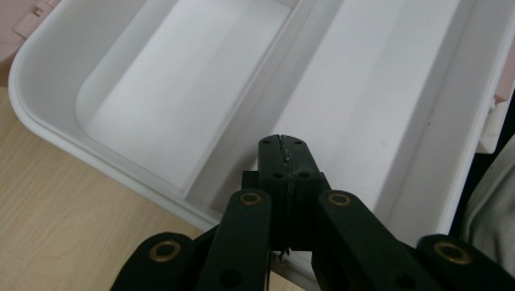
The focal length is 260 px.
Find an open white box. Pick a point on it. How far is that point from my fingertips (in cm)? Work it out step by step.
Where the fingertips would meet: at (280, 163), depth ~ 11.4 cm
Open white box: at (37, 112), depth ~ 9.2 cm
Forward = object depth - fingertip depth = 9.2 - 11.4 = -2.2 cm
Right of the fingertips ~ -8.7 cm
Down from the fingertips ~ -1.9 cm
Distance = sqrt(forward**2 + right**2 + down**2) = sqrt((-2.2)**2 + (-8.7)**2 + (-1.9)**2) = 9.2 cm
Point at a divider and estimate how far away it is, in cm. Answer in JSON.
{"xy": [267, 91], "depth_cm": 12.3}
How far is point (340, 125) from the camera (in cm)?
12.0
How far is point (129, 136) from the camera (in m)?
0.116
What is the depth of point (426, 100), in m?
0.123
